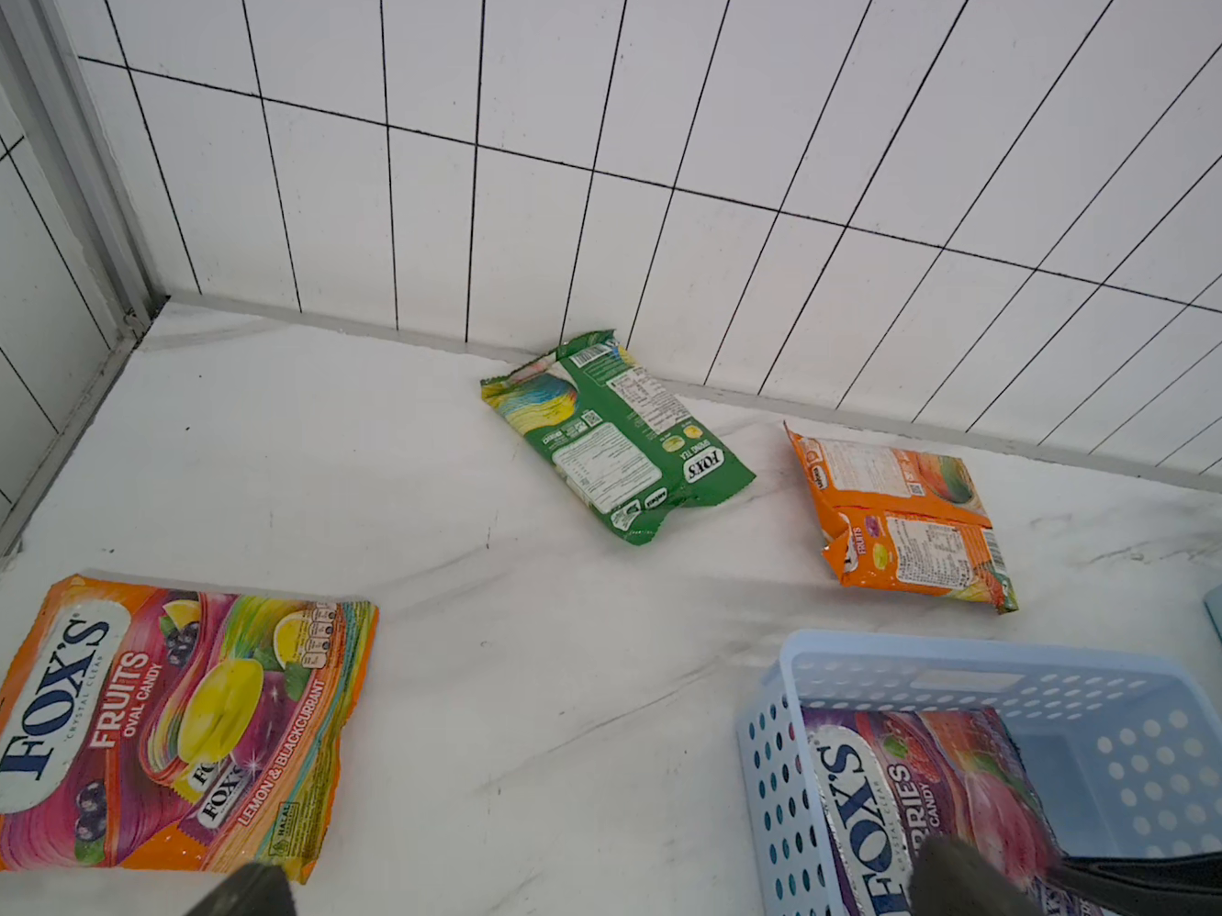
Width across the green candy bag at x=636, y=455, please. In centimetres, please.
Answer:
16.0 centimetres.
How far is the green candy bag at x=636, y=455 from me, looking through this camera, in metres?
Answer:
0.443 metres.
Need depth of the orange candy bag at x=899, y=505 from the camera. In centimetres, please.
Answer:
46.2 centimetres.
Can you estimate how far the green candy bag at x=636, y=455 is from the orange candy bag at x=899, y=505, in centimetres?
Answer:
20.1 centimetres.
